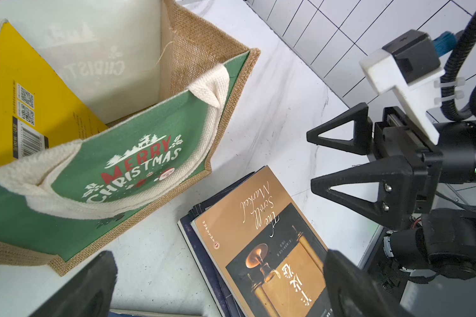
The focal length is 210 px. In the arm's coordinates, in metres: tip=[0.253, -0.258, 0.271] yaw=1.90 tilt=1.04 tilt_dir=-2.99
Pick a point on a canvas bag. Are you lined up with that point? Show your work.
Canvas bag: at (57, 202)
Spot straight below the gripper: (164, 272)
Offset right in the picture ~ -0.085 m
Offset up in the picture ~ 0.030 m
Picture right, in the arm's axes = (cos(yaw), sin(yaw)) = (cos(1.90), sin(1.90)) = (-0.323, 0.946)
Picture up, in the arm's axes = (-sin(yaw), cos(yaw)) = (-0.946, -0.323)
Move = offset right * picture right + offset up * picture up = -0.085 * (-0.323, 0.946) + 0.030 * (-0.946, -0.323) = (-0.001, -0.090) m
Goal = tip + move = (0.253, -0.258) + (-0.001, -0.090) = (0.252, -0.348) m
Length of the move = sqrt((-0.001)**2 + (-0.090)**2) = 0.090 m
Lined up (within 0.02 m)? 0.090 >= 0.02, so no
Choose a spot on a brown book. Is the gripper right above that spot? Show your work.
Brown book: at (265, 247)
Spot straight below the gripper: (164, 272)
Offset right in the picture ~ 0.121 m
Offset up in the picture ~ 0.025 m
Picture right, in the arm's axes = (cos(yaw), sin(yaw)) = (cos(1.90), sin(1.90)) = (-0.323, 0.946)
Picture up, in the arm's axes = (-sin(yaw), cos(yaw)) = (-0.946, -0.323)
Move = offset right * picture right + offset up * picture up = 0.121 * (-0.323, 0.946) + 0.025 * (-0.946, -0.323) = (-0.063, 0.106) m
Goal = tip + move = (0.253, -0.258) + (-0.063, 0.106) = (0.190, -0.152) m
Length of the move = sqrt((-0.063)**2 + 0.106**2) = 0.123 m
Lined up (within 0.02 m)? 0.123 >= 0.02, so no
